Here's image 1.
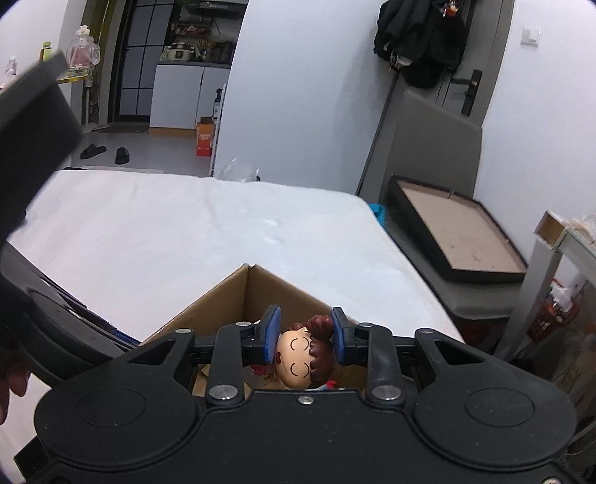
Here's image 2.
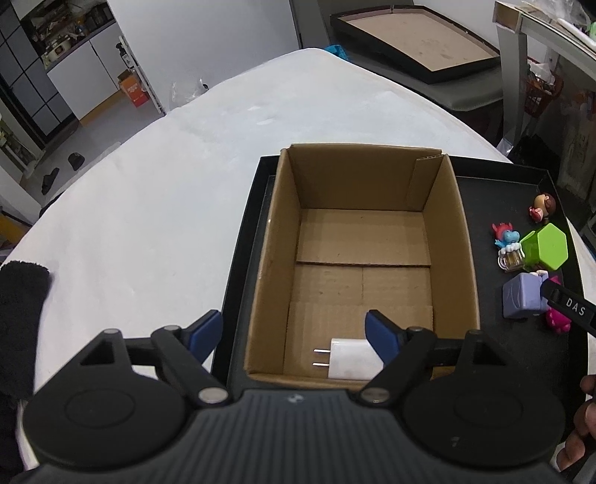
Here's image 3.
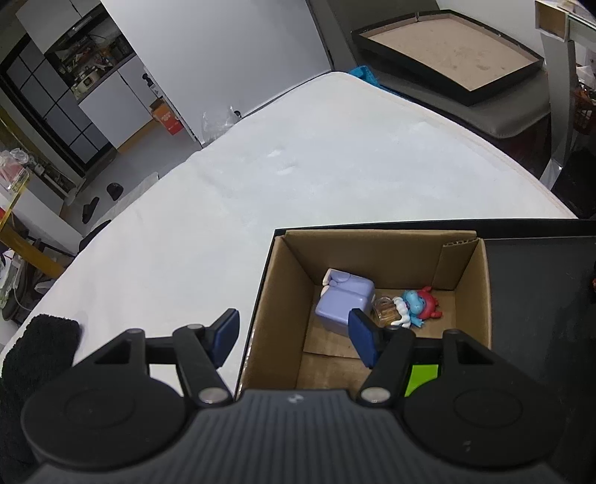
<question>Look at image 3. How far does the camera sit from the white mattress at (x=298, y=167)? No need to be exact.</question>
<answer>41 cm</answer>
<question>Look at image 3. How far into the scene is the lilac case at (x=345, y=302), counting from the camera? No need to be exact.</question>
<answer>21 cm</answer>
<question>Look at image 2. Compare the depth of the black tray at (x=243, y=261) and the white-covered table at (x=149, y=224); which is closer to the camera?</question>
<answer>the black tray</answer>
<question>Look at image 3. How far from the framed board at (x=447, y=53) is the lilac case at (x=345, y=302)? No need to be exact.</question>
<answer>62 cm</answer>
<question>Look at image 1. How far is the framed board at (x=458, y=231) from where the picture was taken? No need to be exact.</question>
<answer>68 cm</answer>
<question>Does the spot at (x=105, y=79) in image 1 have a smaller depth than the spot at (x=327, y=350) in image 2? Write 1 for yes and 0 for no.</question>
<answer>0</answer>
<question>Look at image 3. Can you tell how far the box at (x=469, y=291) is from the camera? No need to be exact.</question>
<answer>17 cm</answer>
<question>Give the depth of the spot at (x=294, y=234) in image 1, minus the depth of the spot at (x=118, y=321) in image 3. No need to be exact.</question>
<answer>12 cm</answer>
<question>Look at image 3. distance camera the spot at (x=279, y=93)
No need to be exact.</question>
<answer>140 cm</answer>
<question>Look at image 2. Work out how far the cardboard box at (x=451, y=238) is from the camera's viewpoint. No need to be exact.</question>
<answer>21 cm</answer>
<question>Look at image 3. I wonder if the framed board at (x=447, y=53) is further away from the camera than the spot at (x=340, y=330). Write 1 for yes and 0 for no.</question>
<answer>1</answer>
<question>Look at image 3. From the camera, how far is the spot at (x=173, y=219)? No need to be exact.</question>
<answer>46 cm</answer>
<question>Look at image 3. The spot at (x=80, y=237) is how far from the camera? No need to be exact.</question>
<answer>150 cm</answer>
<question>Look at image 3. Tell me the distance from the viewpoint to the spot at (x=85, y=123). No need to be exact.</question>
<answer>216 cm</answer>
